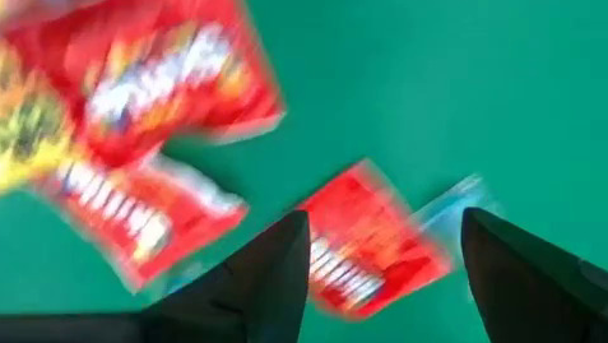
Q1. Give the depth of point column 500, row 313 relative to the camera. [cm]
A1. 8.2 cm

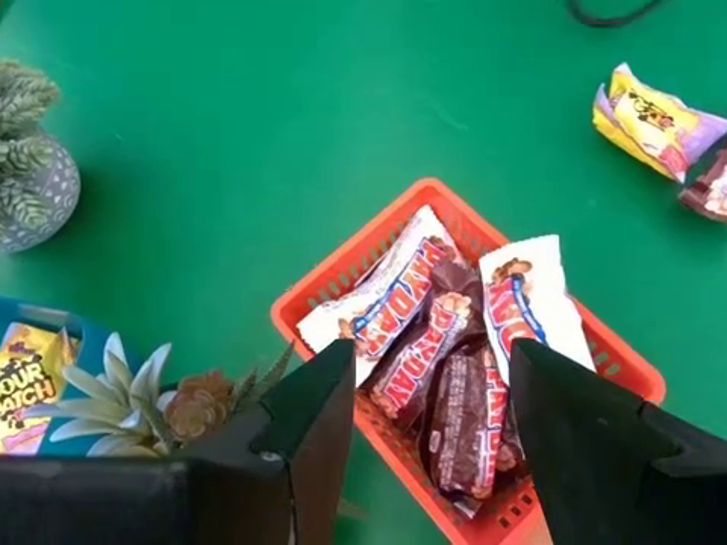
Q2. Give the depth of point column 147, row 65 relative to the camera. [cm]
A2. 41.2 cm

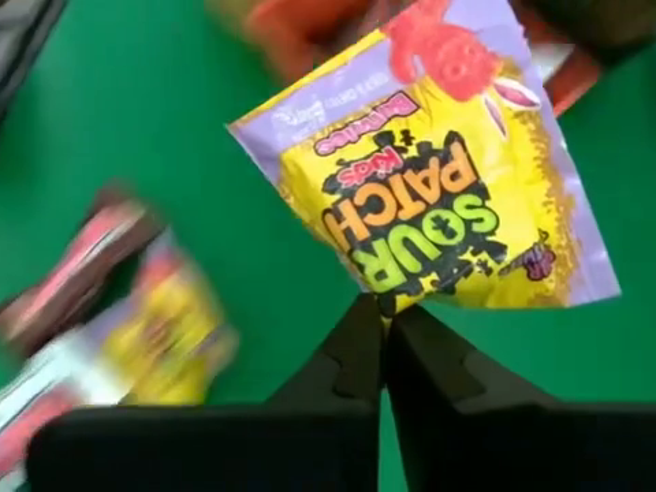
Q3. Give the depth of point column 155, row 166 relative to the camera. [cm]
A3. 26.4 cm

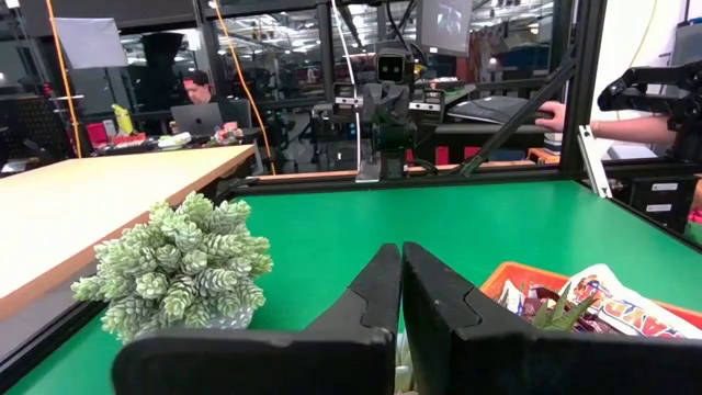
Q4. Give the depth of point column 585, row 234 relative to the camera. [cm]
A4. 49.8 cm

